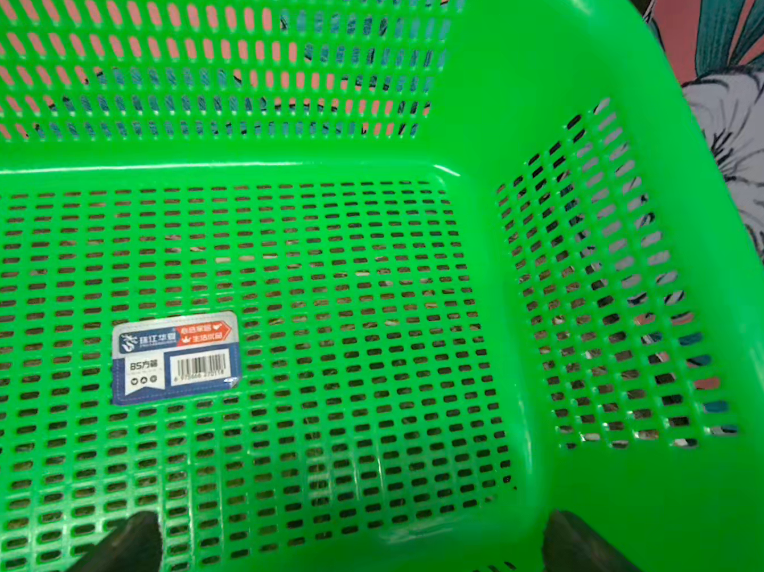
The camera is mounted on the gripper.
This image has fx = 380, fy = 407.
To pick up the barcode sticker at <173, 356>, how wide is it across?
1.6 in
